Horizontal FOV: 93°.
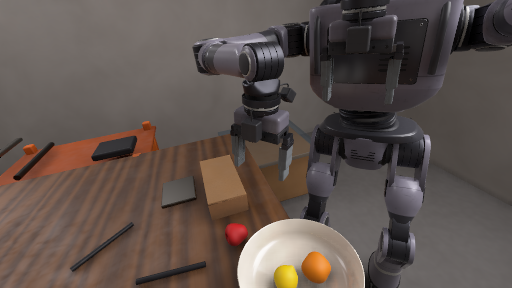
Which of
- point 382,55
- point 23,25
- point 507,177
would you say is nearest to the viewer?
point 382,55

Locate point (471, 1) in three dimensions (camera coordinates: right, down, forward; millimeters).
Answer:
(1321, -873, 1484)

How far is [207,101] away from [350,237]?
5.321 feet

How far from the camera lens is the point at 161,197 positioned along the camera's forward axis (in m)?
0.737

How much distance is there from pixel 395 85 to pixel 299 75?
2.136 meters

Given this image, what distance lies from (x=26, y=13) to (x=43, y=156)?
47.96 inches

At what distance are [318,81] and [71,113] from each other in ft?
6.936

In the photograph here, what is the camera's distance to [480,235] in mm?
1375

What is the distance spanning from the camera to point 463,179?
5.850 ft

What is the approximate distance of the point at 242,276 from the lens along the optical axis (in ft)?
1.435

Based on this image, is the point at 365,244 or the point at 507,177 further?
the point at 507,177

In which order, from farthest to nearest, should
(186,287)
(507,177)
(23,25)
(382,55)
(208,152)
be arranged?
(23,25), (507,177), (208,152), (382,55), (186,287)

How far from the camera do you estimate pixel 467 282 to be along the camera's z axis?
1162 mm

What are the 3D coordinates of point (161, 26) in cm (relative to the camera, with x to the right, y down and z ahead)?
(-74.6, -92.8, 191.1)

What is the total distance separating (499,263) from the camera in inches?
48.23

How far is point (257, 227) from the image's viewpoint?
0.592 m

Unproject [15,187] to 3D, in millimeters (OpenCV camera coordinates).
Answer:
(-876, 158, 882)

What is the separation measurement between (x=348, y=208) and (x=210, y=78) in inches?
61.57

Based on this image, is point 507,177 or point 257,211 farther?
point 507,177

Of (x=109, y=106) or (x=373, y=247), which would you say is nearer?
(x=373, y=247)

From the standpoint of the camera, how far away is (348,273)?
0.443m

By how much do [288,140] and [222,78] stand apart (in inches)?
75.59

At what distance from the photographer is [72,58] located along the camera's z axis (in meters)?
1.830
